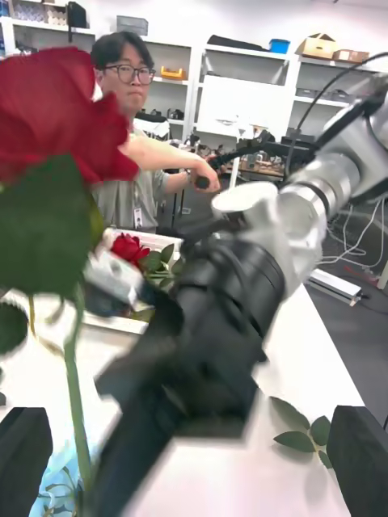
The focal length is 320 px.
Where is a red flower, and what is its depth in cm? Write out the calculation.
Position in the image: (125, 246)
Opposite edges: (116, 239), (144, 256)
Span in pixels = sqrt((144 - 116)^2 + (256 - 239)^2) = 33 px
Physical span ≈ 7.5 cm
Distance = focal length * physical span / span in pixels = 320 * 7.5 / 33 = 72.7 cm
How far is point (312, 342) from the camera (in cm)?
67.3
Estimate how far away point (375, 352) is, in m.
1.808
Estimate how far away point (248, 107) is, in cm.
243.5
